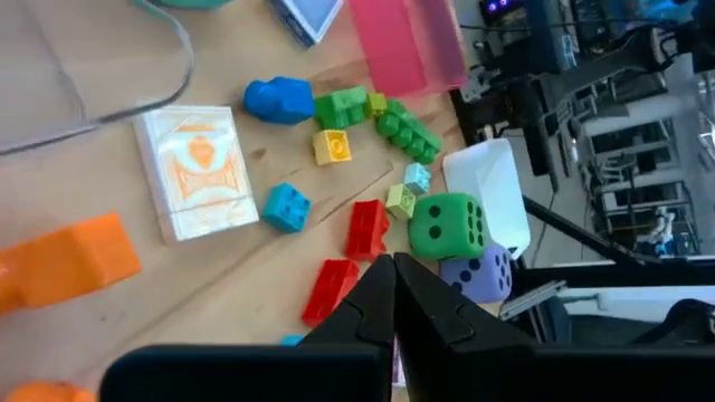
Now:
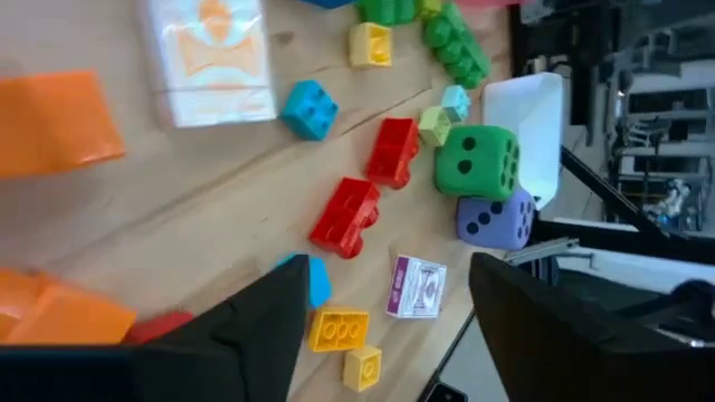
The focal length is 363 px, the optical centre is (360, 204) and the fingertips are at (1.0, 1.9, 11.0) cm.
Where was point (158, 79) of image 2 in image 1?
[161, 206]
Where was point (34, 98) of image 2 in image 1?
[75, 240]
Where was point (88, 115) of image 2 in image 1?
[114, 246]
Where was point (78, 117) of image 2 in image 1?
[107, 249]
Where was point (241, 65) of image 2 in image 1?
[225, 183]
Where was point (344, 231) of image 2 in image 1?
[332, 307]
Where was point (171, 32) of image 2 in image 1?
[169, 169]
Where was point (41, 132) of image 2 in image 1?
[80, 265]
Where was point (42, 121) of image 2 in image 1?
[80, 257]
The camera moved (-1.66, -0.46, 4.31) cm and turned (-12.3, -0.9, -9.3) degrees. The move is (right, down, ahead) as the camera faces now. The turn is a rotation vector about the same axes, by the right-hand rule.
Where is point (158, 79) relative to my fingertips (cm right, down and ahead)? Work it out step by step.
Match in image 1: (161, 206)
Lens distortion: small, but the shift is too small to rely on once the turn is undone
Depth ≈ 18.9 cm
Right of the camera ≈ -10.7 cm
Down from the camera ≈ -6.6 cm
Offset = (right, down, depth) - fingertips = (-10.7, -6.6, 18.9) - (1.0, 1.9, 11.0) = (-11.7, -8.5, 7.9) cm
Between the fingers? no
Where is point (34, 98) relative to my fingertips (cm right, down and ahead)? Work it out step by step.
Match in image 1: (75, 240)
Lens distortion: small
Corrected for the turn = (75, 240) rotated by (12.3, 0.9, 9.3) degrees = (84, 116)
Shift in x = 84 - 34 = 50 px
Pixels from centre = 84 - 360 = -276 px
Depth = (focal length × move right - pixels from centre × move ahead) / shift = (363 × (-1.66) - (-276) × 4.31) / 50 = (-602.58 - (-1189.56)) / 50 = 586.98 / 50 = 11.7 cm
Right of the camera ≈ -10.7 cm
Down from the camera ≈ -3.5 cm
Offset = (right, down, depth) - fingertips = (-10.7, -3.5, 11.7) - (1.0, 1.9, 11.0) = (-11.7, -5.4, 0.7) cm
Between the fingers? no
